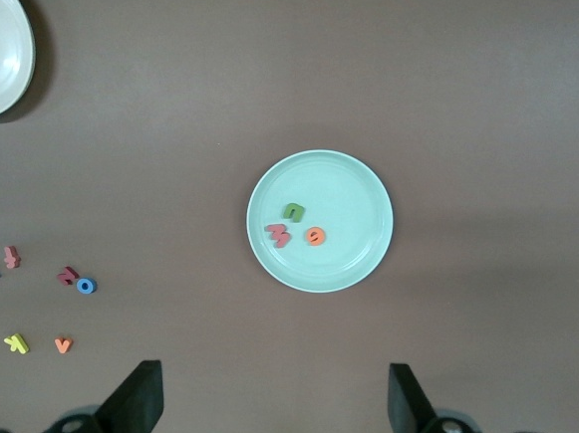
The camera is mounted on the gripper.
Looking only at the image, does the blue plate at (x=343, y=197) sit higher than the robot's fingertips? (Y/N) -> Y
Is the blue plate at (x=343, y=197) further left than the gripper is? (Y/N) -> N
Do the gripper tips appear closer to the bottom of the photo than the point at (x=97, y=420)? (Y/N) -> N
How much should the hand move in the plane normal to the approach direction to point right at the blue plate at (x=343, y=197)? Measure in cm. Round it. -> right 7 cm, up 6 cm
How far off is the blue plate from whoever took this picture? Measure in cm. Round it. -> 53 cm
